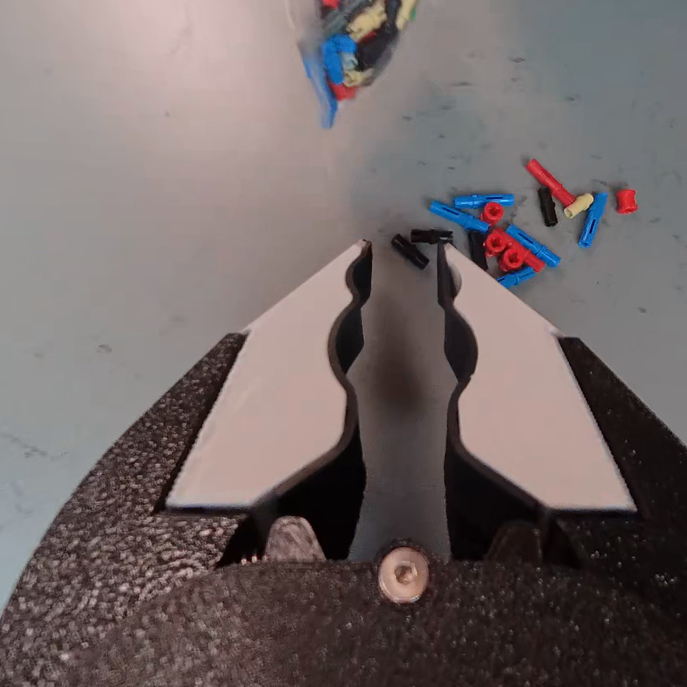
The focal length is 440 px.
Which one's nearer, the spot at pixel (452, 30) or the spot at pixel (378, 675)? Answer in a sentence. Of the spot at pixel (452, 30) and the spot at pixel (378, 675), nearest the camera position is the spot at pixel (378, 675).
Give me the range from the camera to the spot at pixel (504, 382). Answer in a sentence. The distance from the camera to the spot at pixel (504, 382) comes out to 0.081 m.
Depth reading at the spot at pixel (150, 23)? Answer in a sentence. Looking through the camera, the spot at pixel (150, 23) is about 0.180 m away.
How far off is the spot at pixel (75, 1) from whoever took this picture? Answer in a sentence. In camera coordinates, the spot at pixel (75, 1) has a depth of 0.183 m.
